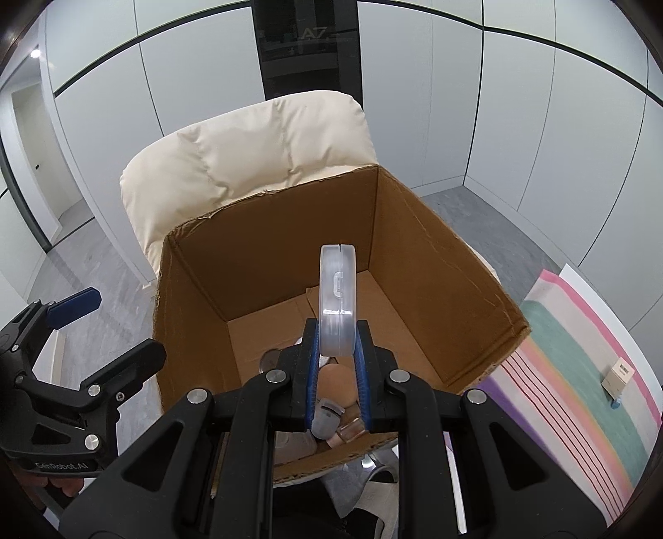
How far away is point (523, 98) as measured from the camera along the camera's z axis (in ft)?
2.52

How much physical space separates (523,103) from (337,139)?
42.92 inches

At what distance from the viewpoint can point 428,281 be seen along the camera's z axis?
12.08 inches

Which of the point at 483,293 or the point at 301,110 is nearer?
the point at 483,293

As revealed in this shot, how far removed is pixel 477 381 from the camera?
143 millimetres

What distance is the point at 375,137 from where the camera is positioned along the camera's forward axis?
1.00 metres

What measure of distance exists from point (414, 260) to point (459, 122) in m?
1.22

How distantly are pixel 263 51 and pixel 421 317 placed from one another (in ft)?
2.87

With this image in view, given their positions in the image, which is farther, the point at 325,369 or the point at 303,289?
the point at 303,289

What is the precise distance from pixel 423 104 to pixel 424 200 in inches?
21.63

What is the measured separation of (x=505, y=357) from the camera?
0.489 feet

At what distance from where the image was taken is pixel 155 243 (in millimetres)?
363

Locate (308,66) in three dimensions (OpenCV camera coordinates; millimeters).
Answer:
(-85, -671, 693)

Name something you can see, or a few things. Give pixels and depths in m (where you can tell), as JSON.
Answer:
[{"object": "small carton", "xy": [618, 375]}, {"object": "striped cloth", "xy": [580, 373]}, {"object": "cardboard box", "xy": [199, 290], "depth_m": 0.332}]

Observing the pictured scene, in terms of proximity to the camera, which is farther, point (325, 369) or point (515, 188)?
point (515, 188)

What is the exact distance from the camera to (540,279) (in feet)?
1.31

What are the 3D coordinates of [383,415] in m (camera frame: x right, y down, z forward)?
(0.015, 0.046, 0.065)

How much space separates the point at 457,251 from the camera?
23.8cm
